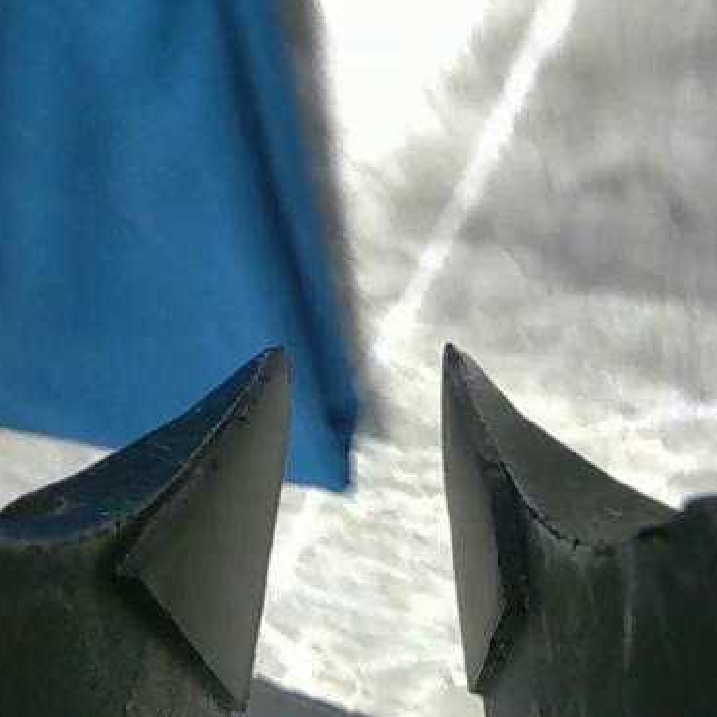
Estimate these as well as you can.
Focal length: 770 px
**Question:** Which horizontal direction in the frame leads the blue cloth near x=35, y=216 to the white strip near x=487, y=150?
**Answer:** right

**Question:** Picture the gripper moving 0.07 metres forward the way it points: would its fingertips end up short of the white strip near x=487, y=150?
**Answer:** no

